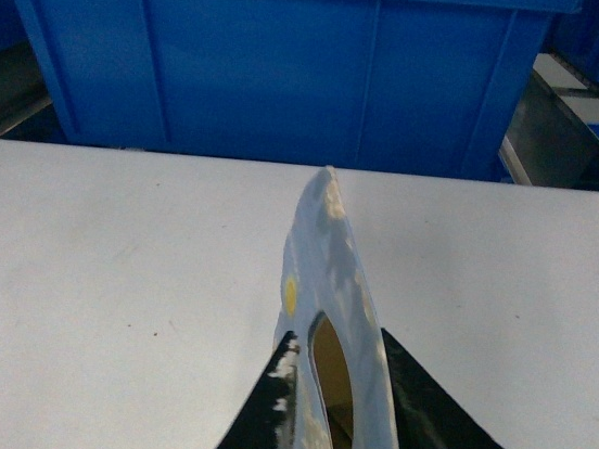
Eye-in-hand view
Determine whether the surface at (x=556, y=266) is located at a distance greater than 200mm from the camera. yes
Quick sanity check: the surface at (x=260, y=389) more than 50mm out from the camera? yes
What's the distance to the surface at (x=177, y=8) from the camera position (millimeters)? The range from the camera to the surface at (x=177, y=8) is 357mm.
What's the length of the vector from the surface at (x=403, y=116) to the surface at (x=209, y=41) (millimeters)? The surface at (x=403, y=116) and the surface at (x=209, y=41) are 177mm apart.
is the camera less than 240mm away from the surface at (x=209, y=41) no
